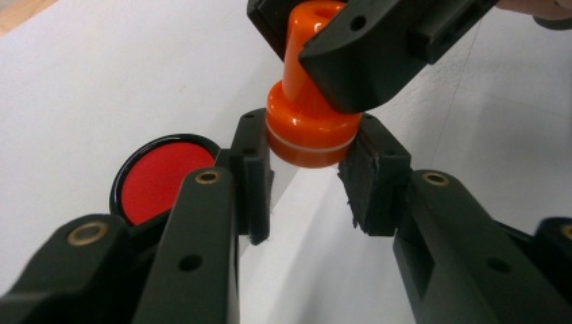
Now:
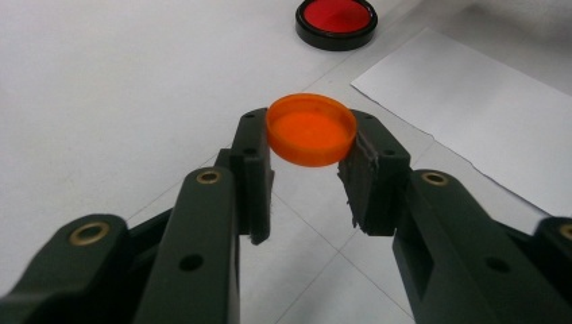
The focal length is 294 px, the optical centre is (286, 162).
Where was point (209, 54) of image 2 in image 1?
out of view
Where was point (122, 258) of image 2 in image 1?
on the gripper
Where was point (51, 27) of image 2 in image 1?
out of view
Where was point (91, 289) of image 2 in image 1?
on the gripper
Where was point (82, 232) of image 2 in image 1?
on the gripper
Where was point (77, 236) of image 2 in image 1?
on the gripper
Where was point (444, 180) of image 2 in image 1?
on the gripper
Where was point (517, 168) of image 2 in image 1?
out of view
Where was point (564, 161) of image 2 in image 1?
out of view
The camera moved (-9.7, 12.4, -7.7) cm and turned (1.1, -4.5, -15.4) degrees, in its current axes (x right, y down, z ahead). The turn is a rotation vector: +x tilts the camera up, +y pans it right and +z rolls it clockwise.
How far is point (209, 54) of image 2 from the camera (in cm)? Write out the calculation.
Same point in image 1: out of view, so can't triangulate
Depth ≈ 23.7 cm
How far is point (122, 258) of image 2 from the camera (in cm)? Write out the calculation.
Same point in image 1: it moves with the camera, so can't triangulate
Depth ≈ 6.1 cm
